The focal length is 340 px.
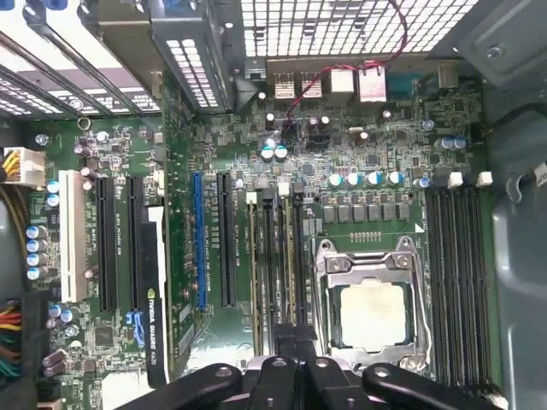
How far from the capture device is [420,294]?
23.0 centimetres

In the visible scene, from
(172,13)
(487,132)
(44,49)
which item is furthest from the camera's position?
(487,132)

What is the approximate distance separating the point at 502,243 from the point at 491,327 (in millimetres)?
59

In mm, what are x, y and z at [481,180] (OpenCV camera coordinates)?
(138, -19, 222)

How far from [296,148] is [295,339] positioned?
0.448 feet

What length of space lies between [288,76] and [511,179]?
161mm

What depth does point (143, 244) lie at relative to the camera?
164mm

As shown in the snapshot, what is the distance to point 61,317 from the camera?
0.225m

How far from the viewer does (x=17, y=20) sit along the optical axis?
12.9 centimetres

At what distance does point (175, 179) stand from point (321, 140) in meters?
0.103

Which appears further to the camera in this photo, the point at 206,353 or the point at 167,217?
the point at 206,353

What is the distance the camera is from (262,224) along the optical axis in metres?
0.232

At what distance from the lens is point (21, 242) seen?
224mm

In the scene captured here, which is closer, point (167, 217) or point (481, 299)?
point (167, 217)

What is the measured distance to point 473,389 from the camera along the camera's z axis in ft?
0.737

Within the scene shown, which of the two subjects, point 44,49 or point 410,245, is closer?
point 44,49

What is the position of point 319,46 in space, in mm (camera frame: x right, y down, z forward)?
(27, -93, 192)

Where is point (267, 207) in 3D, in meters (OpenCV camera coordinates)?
(-0.003, -0.001, 0.230)

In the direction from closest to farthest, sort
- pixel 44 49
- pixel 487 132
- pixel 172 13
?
pixel 172 13 < pixel 44 49 < pixel 487 132

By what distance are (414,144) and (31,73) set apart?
0.235 meters

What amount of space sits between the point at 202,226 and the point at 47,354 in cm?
13.4

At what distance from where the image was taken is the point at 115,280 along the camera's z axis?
0.230 metres

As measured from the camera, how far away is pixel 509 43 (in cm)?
16.5
